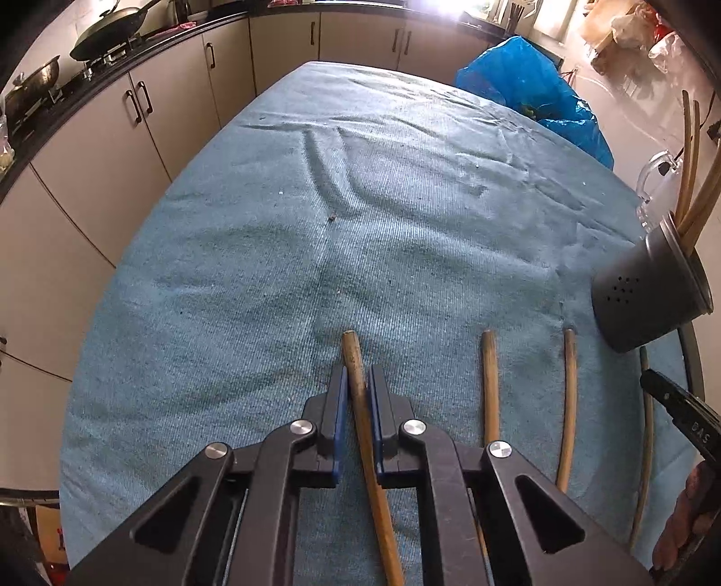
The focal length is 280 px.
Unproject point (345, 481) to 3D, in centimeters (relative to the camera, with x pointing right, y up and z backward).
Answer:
(-0.6, -8.2, -10.7)

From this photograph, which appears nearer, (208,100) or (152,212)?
(152,212)

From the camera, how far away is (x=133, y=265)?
136 mm

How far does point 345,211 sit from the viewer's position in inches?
6.68

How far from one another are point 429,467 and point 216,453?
0.192 feet

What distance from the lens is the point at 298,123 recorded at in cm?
21.1

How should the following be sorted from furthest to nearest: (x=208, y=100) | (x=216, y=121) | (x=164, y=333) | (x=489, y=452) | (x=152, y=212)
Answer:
(x=216, y=121), (x=208, y=100), (x=152, y=212), (x=164, y=333), (x=489, y=452)

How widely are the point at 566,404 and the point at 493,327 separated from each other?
0.246ft

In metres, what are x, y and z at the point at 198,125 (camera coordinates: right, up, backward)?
(-0.643, 0.710, -0.805)

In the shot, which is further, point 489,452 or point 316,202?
point 316,202

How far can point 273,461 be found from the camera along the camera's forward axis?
0.204ft

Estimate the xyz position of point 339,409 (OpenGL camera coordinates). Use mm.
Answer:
(-6, -37, -90)

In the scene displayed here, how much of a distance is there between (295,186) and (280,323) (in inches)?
3.88

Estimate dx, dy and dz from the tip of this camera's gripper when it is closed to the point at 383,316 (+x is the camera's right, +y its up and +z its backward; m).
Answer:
(0.013, 0.027, -0.012)

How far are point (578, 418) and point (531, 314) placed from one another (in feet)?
0.27

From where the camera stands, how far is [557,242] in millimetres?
187

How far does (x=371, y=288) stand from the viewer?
148 mm

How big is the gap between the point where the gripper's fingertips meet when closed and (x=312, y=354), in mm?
24

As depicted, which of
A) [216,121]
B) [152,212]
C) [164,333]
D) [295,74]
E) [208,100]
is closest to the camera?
[164,333]

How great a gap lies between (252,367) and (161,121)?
999 mm

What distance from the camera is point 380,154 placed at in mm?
200

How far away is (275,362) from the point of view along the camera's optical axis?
0.416 ft

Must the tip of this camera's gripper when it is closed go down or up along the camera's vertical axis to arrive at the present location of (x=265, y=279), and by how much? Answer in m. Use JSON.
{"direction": "up", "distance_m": 0.047}

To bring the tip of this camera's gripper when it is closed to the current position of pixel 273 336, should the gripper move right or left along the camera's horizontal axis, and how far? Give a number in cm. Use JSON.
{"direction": "left", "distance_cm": 4.2}

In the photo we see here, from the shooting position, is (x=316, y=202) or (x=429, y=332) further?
(x=316, y=202)

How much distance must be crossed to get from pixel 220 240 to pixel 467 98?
374 mm

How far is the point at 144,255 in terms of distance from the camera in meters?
0.14
